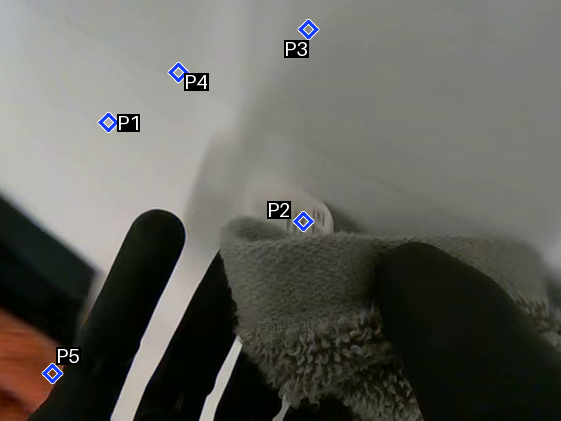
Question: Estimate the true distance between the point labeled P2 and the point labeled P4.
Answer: About 0.063 m

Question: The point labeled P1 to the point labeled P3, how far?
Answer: About 0.090 m

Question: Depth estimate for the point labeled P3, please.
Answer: About 0.129 m

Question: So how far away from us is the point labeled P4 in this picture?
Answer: About 0.155 m

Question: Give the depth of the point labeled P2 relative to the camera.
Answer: About 0.155 m

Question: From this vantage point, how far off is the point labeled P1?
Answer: About 0.180 m

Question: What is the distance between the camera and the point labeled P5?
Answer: About 0.209 m

